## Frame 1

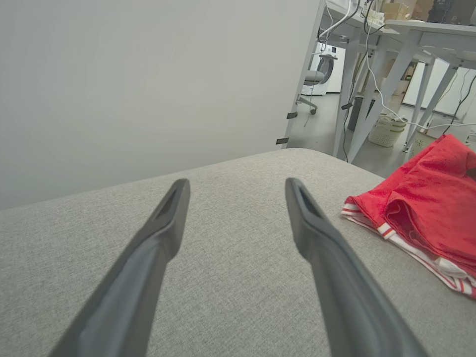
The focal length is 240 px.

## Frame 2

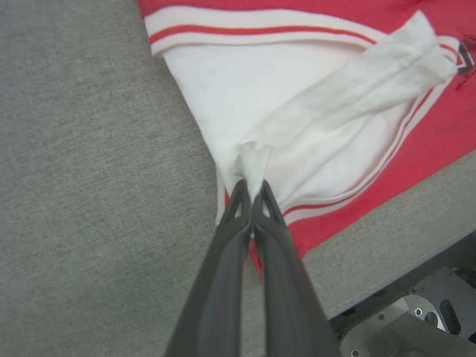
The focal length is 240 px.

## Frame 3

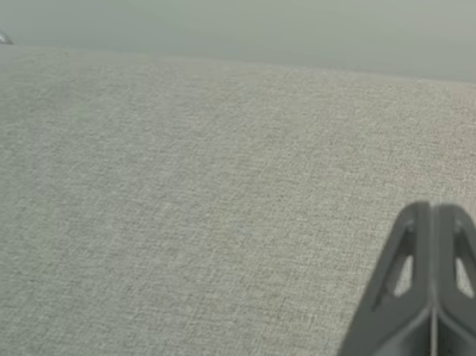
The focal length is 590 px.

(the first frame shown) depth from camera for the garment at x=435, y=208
33.3 centimeters

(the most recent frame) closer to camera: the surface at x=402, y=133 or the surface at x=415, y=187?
the surface at x=415, y=187

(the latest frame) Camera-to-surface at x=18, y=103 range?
45.7 centimeters

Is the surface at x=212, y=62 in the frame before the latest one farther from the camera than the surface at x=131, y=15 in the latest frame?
no

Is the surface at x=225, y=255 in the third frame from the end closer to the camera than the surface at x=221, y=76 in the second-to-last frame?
no

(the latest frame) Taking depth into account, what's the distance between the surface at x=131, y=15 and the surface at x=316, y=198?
55.0 centimeters

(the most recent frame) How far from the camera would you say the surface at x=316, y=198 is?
32.0 centimeters

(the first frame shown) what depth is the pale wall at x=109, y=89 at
45.3 centimeters

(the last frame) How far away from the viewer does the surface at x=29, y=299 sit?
30.0 centimeters

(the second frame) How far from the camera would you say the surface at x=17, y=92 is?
11.9 centimeters

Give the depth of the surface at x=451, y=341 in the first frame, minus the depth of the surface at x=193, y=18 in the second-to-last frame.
9.6 centimeters

